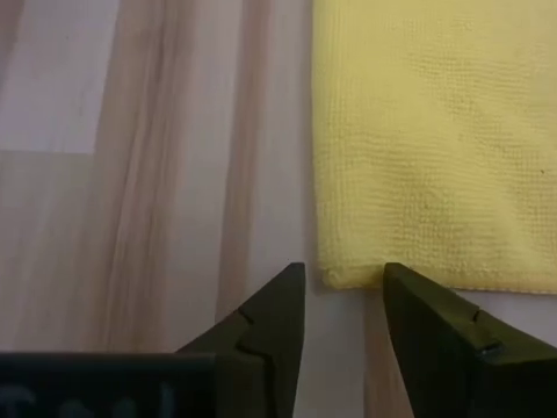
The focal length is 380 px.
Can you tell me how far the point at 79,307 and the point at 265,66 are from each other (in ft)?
0.316

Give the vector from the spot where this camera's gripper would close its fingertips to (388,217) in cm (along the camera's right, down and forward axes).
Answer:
(1.5, -1.7, 0.7)

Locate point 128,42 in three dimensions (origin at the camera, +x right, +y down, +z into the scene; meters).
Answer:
(-0.052, -0.058, 0.135)

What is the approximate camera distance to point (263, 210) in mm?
120

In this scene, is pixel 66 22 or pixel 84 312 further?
pixel 66 22

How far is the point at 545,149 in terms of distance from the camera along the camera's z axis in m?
0.120

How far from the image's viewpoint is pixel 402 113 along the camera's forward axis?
12.3 centimetres

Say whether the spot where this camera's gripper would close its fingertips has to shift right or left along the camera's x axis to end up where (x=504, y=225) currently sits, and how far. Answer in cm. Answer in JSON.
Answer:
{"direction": "right", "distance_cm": 5.1}

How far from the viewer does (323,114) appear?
0.125m

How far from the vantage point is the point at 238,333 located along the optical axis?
0.065 meters

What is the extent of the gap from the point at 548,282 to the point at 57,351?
0.147m

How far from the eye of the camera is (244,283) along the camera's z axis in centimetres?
11.5

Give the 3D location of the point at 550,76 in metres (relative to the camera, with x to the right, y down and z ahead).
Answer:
(0.098, -0.048, 0.128)

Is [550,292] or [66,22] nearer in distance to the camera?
[550,292]

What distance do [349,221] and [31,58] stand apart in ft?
0.397

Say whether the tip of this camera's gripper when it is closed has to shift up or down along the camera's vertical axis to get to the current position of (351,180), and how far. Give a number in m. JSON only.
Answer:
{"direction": "up", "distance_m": 0.028}

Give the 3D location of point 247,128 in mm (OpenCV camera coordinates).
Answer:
(-10, -27, 126)

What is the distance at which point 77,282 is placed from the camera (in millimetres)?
116

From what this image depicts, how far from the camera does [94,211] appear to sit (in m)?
0.121

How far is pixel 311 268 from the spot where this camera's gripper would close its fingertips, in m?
0.012

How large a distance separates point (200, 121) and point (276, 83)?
29 mm

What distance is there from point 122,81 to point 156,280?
0.068 meters

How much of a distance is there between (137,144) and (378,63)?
0.087 m

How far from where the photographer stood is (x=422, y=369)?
3.02 inches
